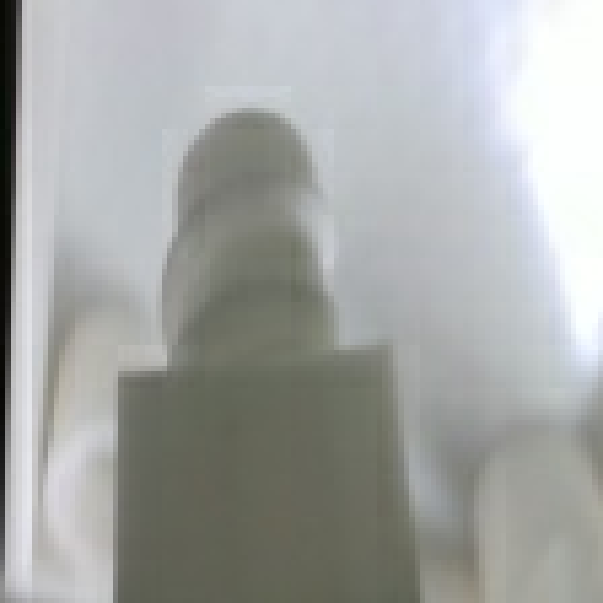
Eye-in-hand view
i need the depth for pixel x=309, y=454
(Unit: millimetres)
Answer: Around 82 mm
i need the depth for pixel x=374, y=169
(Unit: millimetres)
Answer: Around 200 mm
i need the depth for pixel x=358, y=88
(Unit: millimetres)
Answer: Around 192 mm
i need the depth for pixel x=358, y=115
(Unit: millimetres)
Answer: Around 195 mm
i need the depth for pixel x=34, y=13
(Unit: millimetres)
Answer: Around 170 mm
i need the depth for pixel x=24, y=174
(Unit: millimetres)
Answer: Around 181 mm
